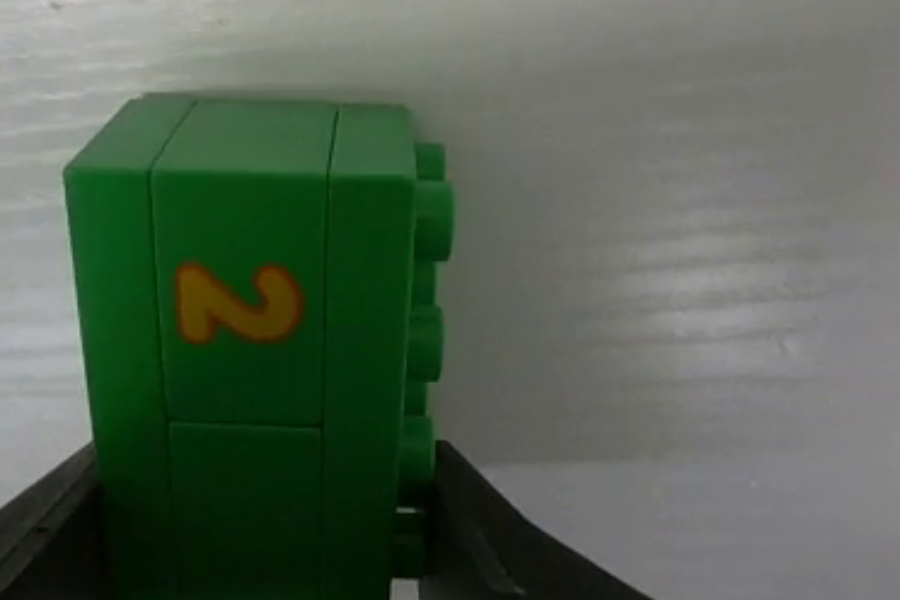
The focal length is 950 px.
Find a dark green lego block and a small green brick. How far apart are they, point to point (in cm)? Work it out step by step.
Dark green lego block: pixel (247, 477), depth ≈ 12.0 cm
Small green brick: pixel (102, 180), depth ≈ 10.4 cm
Gap in the image plane ≈ 3.8 cm
Depth gap = 12.0 - 10.4 = 1.6 cm
Total distance = √(gap in the image plane² + depth gap²) = √(3.8² + 1.6²) = 4.1 cm
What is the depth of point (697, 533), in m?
0.15
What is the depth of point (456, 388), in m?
0.15
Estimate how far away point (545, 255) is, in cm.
13.6
